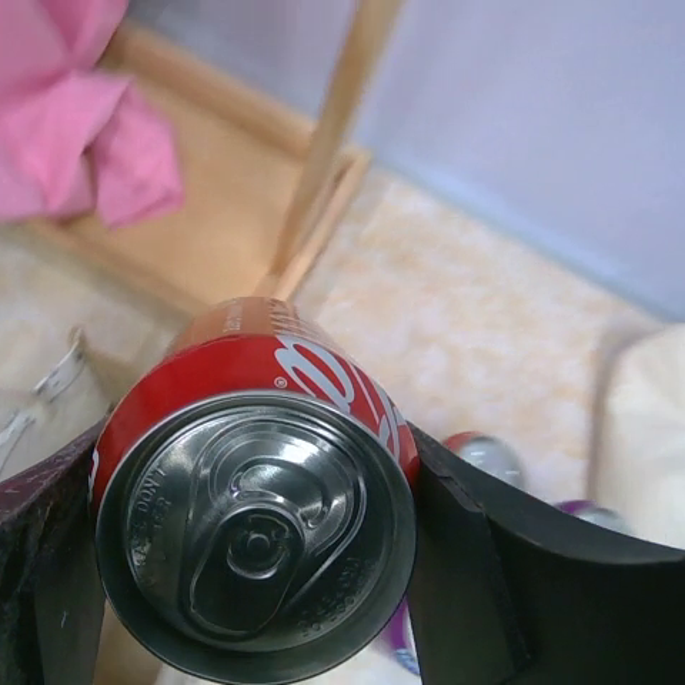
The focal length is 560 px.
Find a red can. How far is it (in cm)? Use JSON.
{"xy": [256, 463], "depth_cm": 9.6}
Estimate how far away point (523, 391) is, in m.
0.533
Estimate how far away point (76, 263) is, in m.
0.460
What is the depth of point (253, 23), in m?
0.558
